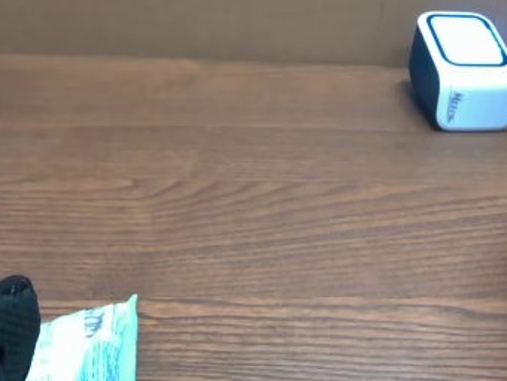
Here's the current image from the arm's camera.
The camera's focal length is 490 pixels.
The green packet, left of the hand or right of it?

left

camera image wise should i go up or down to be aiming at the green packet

down

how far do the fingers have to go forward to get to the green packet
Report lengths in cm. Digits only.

8.8

